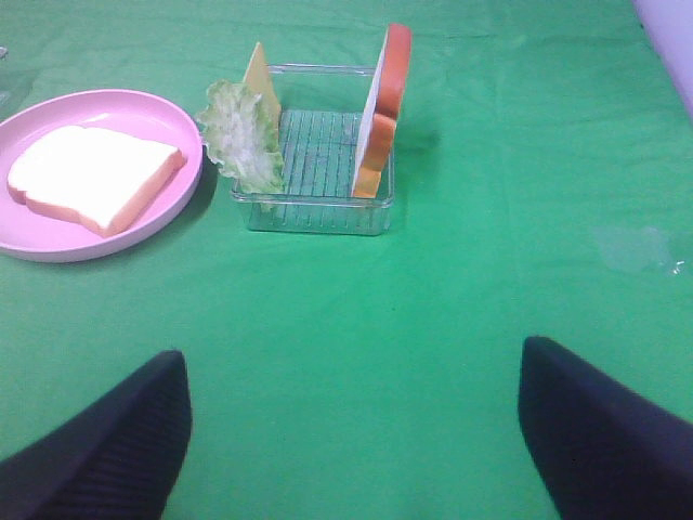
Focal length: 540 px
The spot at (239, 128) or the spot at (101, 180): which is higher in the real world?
spot at (239, 128)
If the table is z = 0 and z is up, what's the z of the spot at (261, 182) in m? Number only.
0.038
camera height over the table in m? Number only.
0.353
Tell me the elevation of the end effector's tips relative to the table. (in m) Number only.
0.240
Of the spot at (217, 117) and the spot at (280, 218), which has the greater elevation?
spot at (217, 117)
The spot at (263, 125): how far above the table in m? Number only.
0.045
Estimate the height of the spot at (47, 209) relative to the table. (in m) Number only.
0.016
